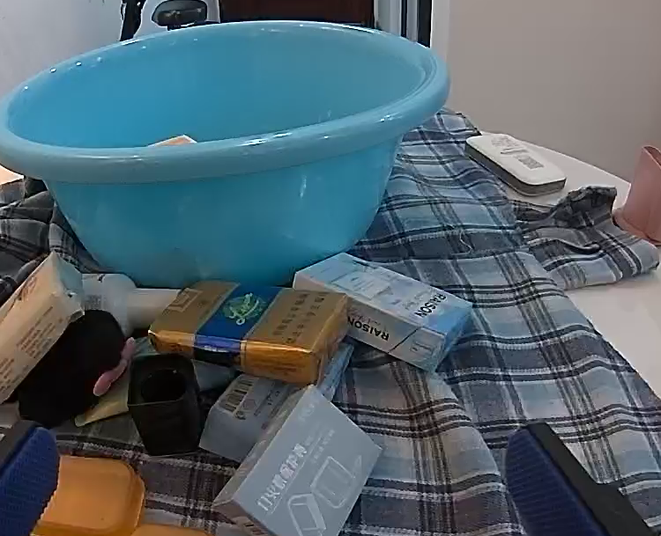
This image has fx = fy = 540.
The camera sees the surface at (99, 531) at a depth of 18.9 centimeters.
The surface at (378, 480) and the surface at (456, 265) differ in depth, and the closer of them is the surface at (378, 480).
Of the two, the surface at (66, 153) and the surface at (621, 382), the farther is the surface at (621, 382).
